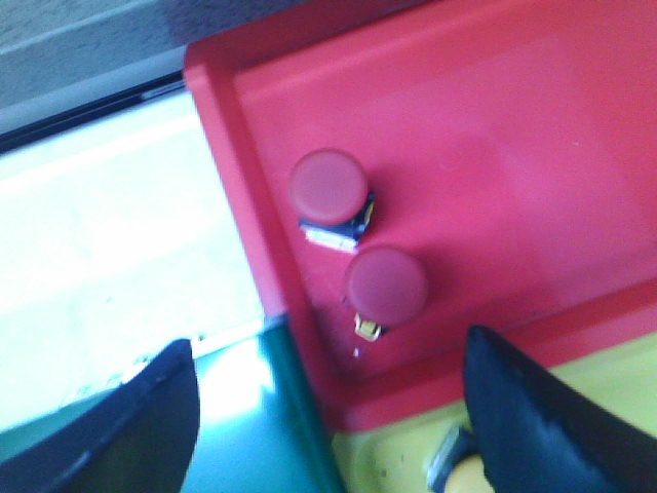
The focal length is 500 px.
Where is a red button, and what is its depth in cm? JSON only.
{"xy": [330, 190], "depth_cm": 23.6}
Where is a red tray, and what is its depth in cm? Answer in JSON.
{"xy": [496, 118], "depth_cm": 31.5}
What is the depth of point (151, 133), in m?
0.332
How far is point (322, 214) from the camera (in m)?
0.235
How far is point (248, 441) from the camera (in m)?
0.226
